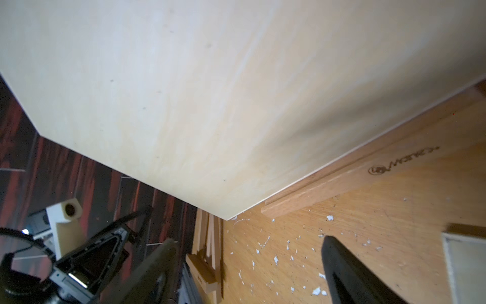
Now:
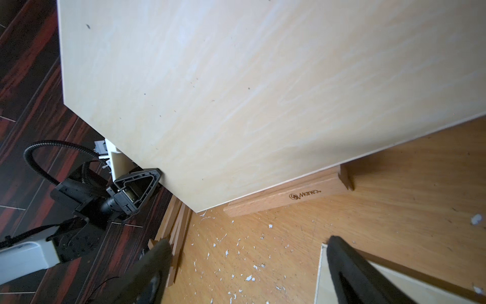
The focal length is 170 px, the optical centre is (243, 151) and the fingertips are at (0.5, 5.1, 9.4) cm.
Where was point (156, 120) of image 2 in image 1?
[142, 116]
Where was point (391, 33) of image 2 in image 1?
out of view
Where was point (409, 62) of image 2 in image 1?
out of view
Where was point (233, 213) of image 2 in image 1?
[275, 214]
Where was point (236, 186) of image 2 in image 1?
[272, 177]
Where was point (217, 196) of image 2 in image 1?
[247, 196]
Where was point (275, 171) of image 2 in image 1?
[329, 140]
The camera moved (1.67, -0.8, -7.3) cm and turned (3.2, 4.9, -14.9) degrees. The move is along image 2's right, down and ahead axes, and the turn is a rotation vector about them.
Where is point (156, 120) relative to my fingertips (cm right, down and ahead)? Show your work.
Match in image 1: (142, 116)
Lens distortion: small
Without the rotation = (142, 116) rotated by (-3.2, -4.9, 14.9) degrees = (135, 97)
Disparity in y = 97 − 120 = -23 px
Pixels from centre = 97 − 151 = -54 px
Depth = (focal length × move down − pixels from centre × move ahead) / disparity = (170 × (-0.8) − (-54) × (-7.3)) / (-23) = (-136 − 394.2) / (-23) = -530.2 / (-23) = 23.1 cm
Right of the camera ≈ -12.0 cm
Down from the camera ≈ -3.9 cm
Offset = (right, down, depth) − fingertips = (-12.0, -3.9, 23.1) − (0.5, 5.1, 9.4) = (-12.5, -9.0, 13.7) cm
Between the fingers? no
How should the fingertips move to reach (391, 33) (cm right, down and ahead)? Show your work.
Match in image 1: out of view, so can't triangulate
Estimated depth ≈ 10.0 cm
Right of the camera ≈ 8.7 cm
Down from the camera ≈ -6.4 cm
Offset = (right, down, depth) − fingertips = (8.7, -6.4, 10.0) − (0.5, 5.1, 9.4) = (8.2, -11.5, 0.6) cm
Between the fingers? no
